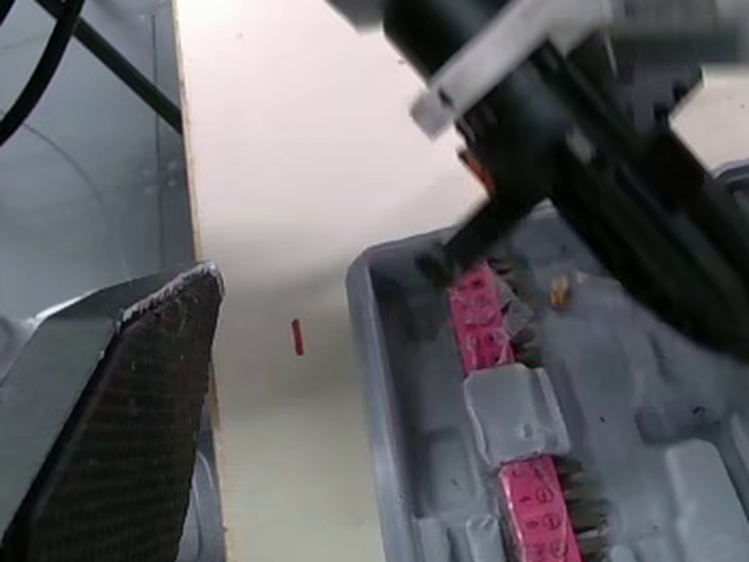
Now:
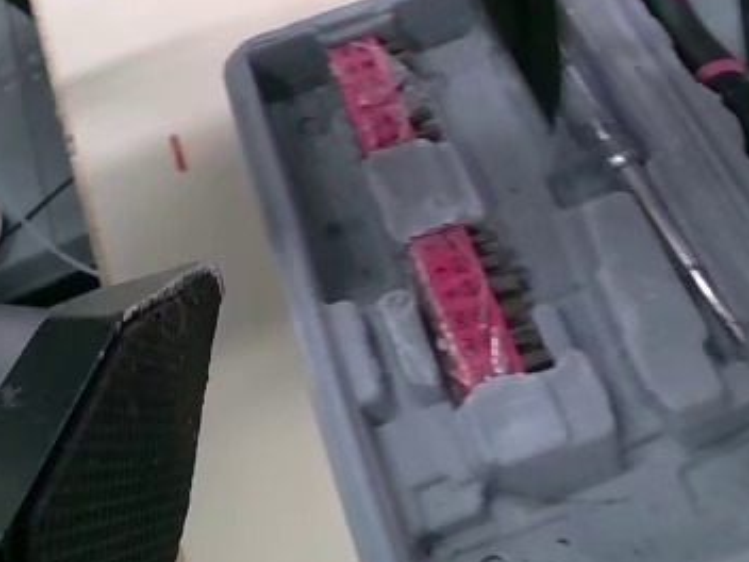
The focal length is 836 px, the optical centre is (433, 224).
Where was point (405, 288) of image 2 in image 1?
[491, 511]
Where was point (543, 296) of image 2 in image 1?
[621, 537]
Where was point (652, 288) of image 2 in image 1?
[727, 546]
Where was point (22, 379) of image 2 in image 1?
on the gripper
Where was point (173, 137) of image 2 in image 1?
[294, 322]
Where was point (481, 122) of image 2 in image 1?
[578, 348]
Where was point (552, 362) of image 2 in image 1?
out of view
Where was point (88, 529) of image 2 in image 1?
on the gripper
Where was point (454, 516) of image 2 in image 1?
out of view
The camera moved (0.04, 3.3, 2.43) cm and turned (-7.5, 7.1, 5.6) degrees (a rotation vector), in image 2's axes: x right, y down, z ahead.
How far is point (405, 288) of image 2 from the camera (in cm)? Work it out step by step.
Same point in image 1: (491, 511)
Lens distortion: small
Corrected for the turn = (491, 511) rotated by (7.5, -7.1, -5.6) degrees = (409, 391)
Parallax in y = 391 - 288 = 103 px
Pixels from centre = 391 - 224 = 167 px
Depth = (focal length * move down - pixels from centre * move ahead) / parallax = (836 * 3.3 - 167 * 2.43) / 103 = (2758.8 - 405.81) / 103 = 2352.99 / 103 = 22.8 cm
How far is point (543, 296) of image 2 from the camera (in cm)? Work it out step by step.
Same point in image 1: (621, 537)
Lens distortion: small
Corrected for the turn = (621, 537) rotated by (7.5, -7.1, -5.6) degrees = (532, 399)
Parallax in y = 399 - 296 = 103 px
Pixels from centre = 399 - 224 = 175 px
Depth = (focal length * move down - pixels from centre * move ahead) / parallax = (836 * 3.3 - 175 * 2.43) / 103 = (2758.8 - 425.25) / 103 = 2333.55 / 103 = 22.7 cm
